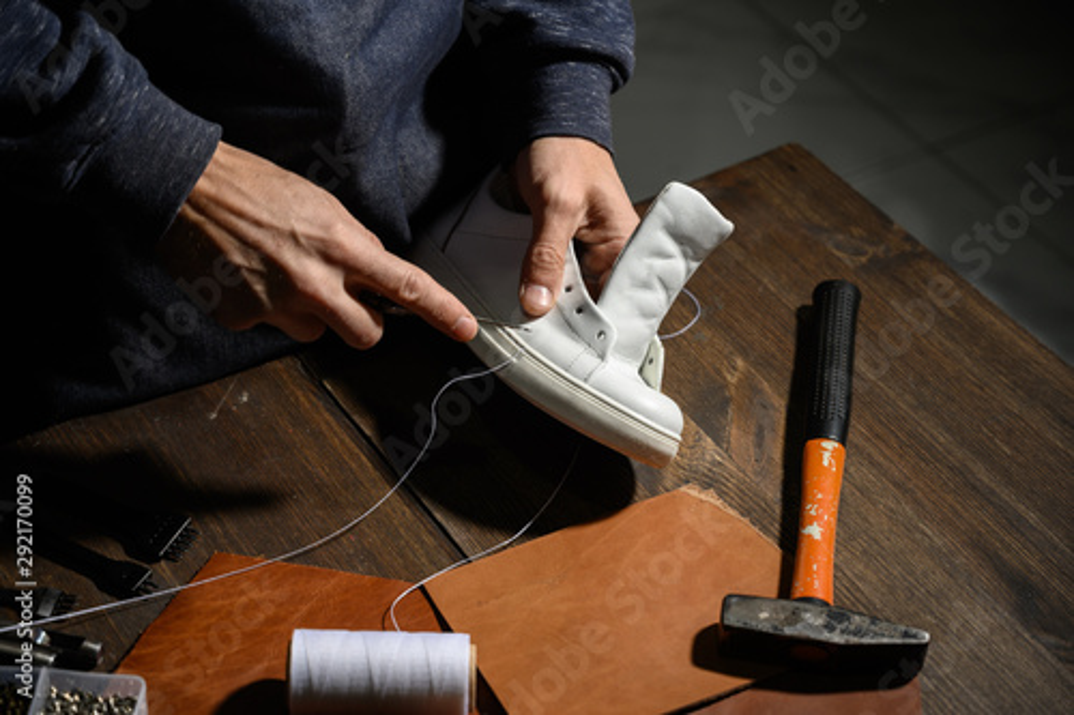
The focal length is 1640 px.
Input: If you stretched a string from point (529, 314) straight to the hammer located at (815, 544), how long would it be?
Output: ~23.5cm.
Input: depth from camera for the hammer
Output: ~101.1cm.
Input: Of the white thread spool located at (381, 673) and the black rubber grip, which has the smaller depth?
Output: The white thread spool.
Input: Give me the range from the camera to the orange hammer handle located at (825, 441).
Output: ~106.7cm.
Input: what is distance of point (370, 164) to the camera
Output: ~110.0cm.
